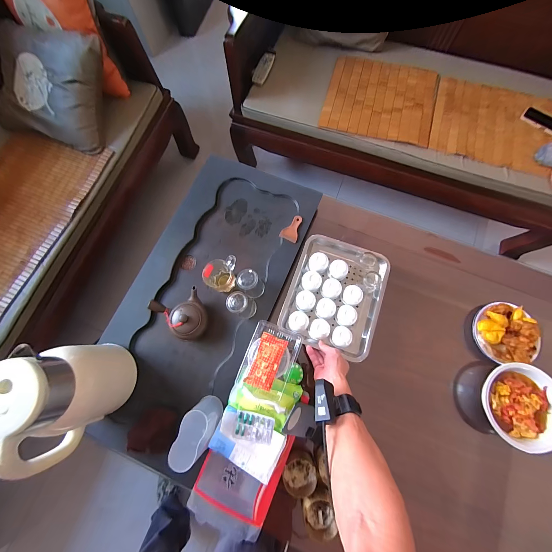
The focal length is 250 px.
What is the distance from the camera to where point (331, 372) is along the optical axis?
20.26 inches

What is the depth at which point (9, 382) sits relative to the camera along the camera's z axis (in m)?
0.39

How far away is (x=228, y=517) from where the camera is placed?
20.46 inches

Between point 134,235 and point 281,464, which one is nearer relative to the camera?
point 281,464

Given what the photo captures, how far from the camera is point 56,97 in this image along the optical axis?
876 millimetres

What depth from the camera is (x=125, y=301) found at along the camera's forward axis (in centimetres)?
63.8

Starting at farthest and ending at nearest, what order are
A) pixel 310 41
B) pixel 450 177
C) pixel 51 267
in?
pixel 310 41 → pixel 450 177 → pixel 51 267

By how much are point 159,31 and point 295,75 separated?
49.07 inches

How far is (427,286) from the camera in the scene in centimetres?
71.0

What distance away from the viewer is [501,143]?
908mm

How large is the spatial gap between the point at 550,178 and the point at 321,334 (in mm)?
972

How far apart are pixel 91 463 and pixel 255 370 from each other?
41.88 inches

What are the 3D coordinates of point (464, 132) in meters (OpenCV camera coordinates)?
(0.684, -0.523, 0.918)

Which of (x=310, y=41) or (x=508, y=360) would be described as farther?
(x=310, y=41)

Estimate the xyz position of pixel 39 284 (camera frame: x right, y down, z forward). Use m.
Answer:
(-0.767, 0.027, 0.820)

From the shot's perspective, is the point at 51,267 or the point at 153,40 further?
the point at 153,40

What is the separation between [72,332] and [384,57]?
67.38 inches

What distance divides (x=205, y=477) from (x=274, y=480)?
15.0cm

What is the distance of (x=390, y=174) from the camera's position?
1.03 metres

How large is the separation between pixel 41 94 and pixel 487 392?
1592mm

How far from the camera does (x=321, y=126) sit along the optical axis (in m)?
0.94

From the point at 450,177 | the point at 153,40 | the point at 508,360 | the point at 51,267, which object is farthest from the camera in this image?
the point at 153,40

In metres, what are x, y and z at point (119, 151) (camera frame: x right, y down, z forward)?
(-0.603, -0.479, 0.971)
